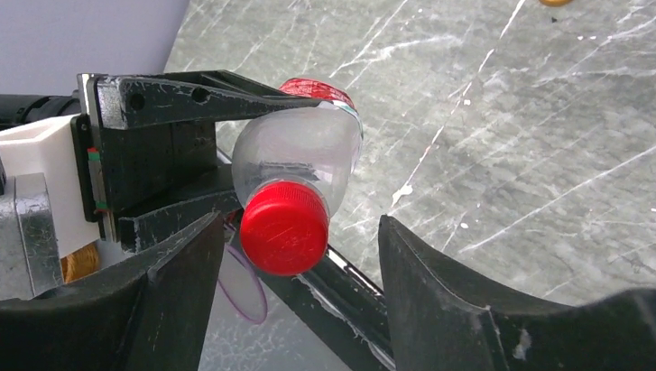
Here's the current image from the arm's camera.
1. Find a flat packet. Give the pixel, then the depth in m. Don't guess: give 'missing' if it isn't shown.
missing
